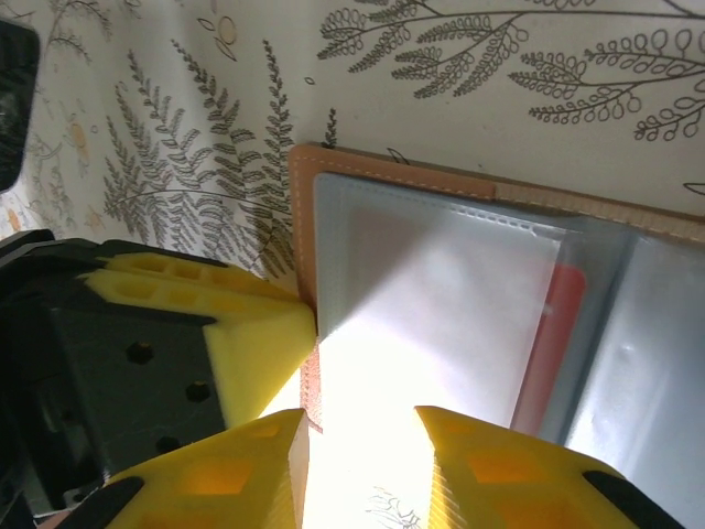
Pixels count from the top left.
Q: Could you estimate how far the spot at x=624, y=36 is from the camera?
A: 0.070m or so.
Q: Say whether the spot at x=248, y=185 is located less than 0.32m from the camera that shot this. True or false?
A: true
